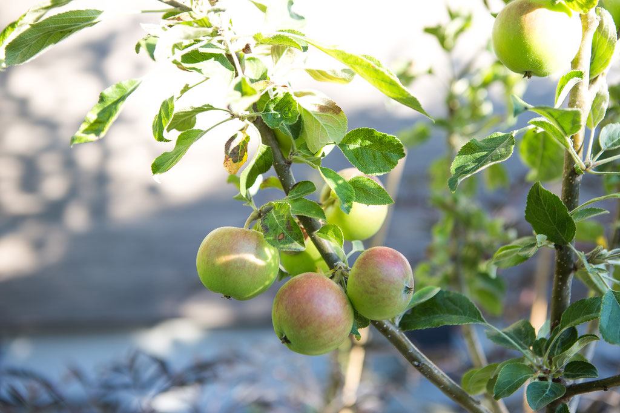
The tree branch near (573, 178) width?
Roughly 0.013 m.
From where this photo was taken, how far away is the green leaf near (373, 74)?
Close to 0.421 m.
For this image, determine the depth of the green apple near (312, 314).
Estimated at 0.459 m.
